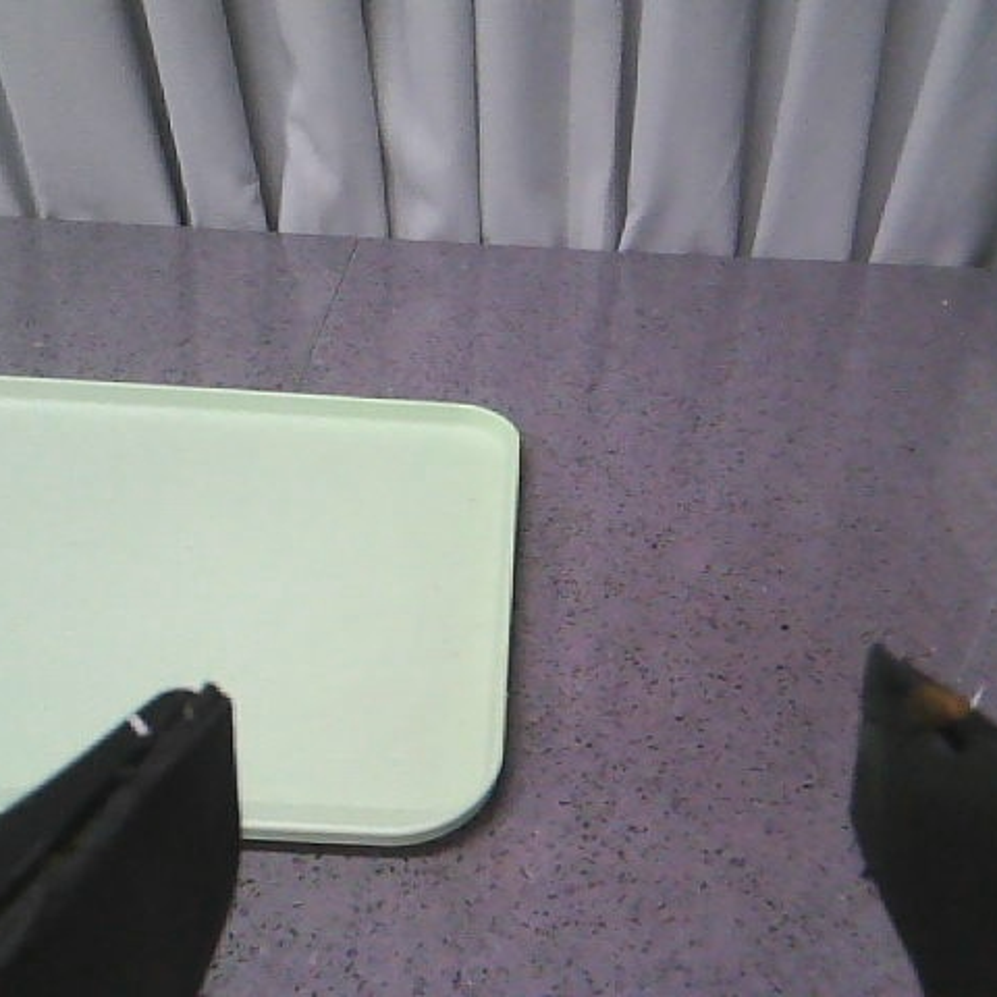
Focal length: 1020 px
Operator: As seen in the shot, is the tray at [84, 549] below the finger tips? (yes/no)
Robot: No
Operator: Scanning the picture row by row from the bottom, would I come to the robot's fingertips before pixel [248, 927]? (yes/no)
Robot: No
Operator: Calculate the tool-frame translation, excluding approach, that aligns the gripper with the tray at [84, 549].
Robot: 18.9 cm to the left / 11.1 cm down
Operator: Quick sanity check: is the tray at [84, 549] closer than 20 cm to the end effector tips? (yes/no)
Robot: No
